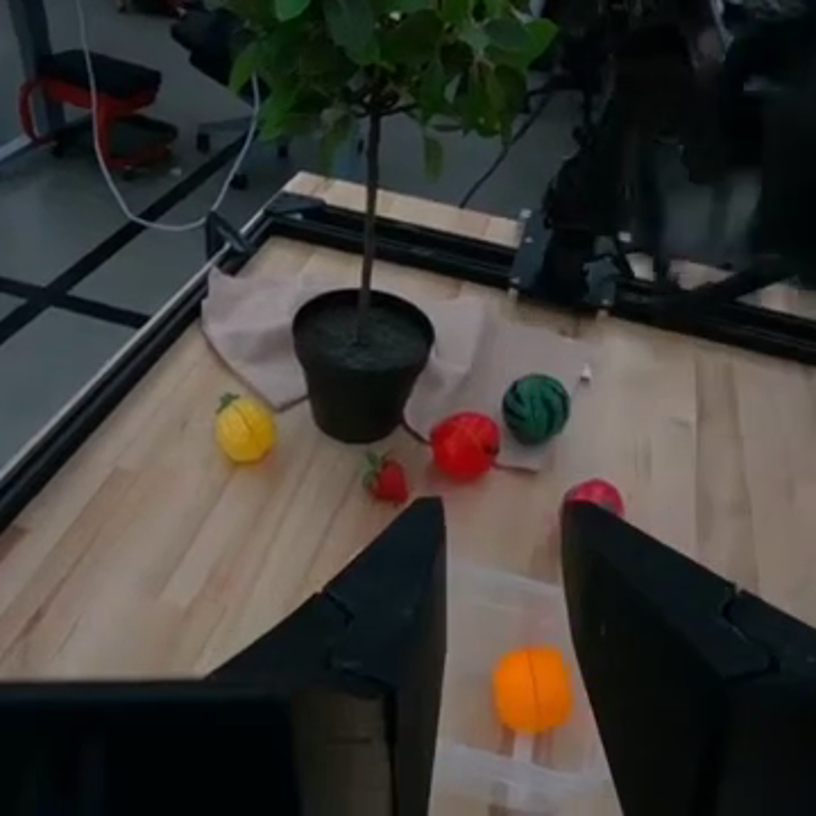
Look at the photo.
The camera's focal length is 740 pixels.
Seen from the camera, does reaching the potted plant from its right put the hand between the orange near (529, 678) and the potted plant?
[A] no
[B] yes
Answer: [B]
Which would be the incorrect pick if the instruction was 'take the one on the left in this view', the potted plant or the orange near (529, 678)?
[A] the orange
[B] the potted plant
Answer: [A]
